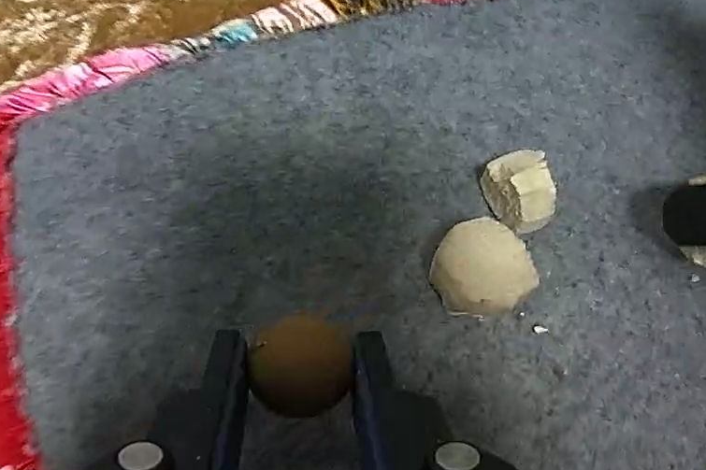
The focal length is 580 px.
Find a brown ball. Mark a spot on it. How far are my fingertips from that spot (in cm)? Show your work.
Where the fingertips would meet: pixel (297, 350), depth ≈ 13.1 cm
Brown ball: pixel (302, 357), depth ≈ 11.6 cm
Ahead = object depth - fingertip depth = 11.6 - 13.1 = -1.5 cm
Right of the fingertips ≈ 0.1 cm
Down from the fingertips ≈ -0.2 cm
Straight-line distance = √(ahead² + right² + down²) = √((-1.5)² + 0.1² + (-0.2)²) = 1.5 cm
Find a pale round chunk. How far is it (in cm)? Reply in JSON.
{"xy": [483, 273], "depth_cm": 14.1}
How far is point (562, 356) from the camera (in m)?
0.147
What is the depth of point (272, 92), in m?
0.186
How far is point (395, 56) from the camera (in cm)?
19.5
